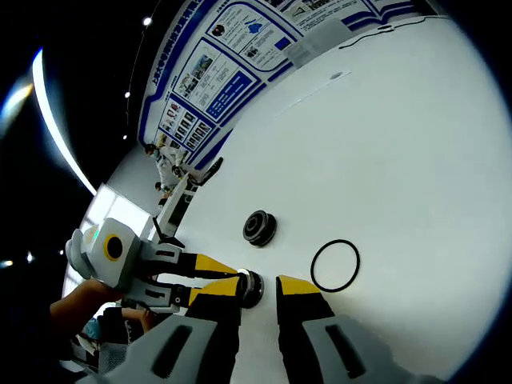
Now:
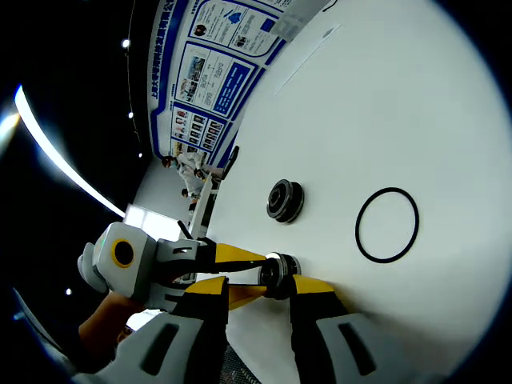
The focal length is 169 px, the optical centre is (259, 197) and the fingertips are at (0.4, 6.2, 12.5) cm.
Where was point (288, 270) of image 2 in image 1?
[254, 285]
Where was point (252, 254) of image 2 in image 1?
[226, 267]
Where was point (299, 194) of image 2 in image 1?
[273, 225]
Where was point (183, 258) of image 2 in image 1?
[165, 260]
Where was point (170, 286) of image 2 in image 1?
[149, 282]
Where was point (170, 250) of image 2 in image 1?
[153, 251]
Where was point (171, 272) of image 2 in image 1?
[151, 270]
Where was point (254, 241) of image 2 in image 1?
[226, 254]
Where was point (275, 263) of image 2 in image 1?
[245, 278]
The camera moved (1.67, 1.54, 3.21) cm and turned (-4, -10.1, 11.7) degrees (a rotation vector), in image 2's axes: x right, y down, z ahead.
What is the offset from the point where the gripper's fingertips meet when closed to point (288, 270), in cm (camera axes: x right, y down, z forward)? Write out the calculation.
In image 1: (254, 285)
Lens distortion: small
Corrected for the turn = (254, 285) rotated by (4, 10.1, -11.7) degrees = (300, 268)
Parallax in x = 300 - 288 = 12 px
Pixels from centre = 300 - 259 = 41 px
Depth = (focal length × move right - pixels from centre × move ahead) / parallax = (169 × 1.67 - 41 × 3.21) / 12 = (282.23 - 131.61) / 12 = 150.62 / 12 = 12.6 cm
Right of the camera ≈ 2.3 cm
Down from the camera ≈ 5.8 cm
Offset = (right, down, depth) - fingertips = (2.3, 5.8, 12.6) - (0.4, 6.2, 12.5) = (1.9, -0.4, 0.1) cm
Is that point where the fingertips would close? yes
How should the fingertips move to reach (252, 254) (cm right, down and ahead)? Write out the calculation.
In image 1: (226, 267)
Lens distortion: small
Corrected for the turn = (226, 267) rotated by (4, 10.1, -11.7) degrees = (270, 255)
Parallax in x = 270 - 252 = 18 px
Pixels from centre = 270 - 259 = 11 px
Depth = (focal length × move right - pixels from centre × move ahead) / parallax = (169 × 1.67 - 11 × 3.21) / 18 = (282.23 - 35.31) / 18 = 246.92 / 18 = 13.7 cm
Right of the camera = (x - centre x) × depth / focal length = (252 - 259) × 13.7 / 169 = -0.6 cm
Down from the camera = (y - centre y) × depth / focal length = (254 - 197) × 13.7 / 169 = 4.6 cm
Offset = (right, down, depth) - fingertips = (-0.6, 4.6, 13.7) - (0.4, 6.2, 12.5) = (-1.0, -1.6, 1.2) cm
Is that point where the fingertips would close? maybe
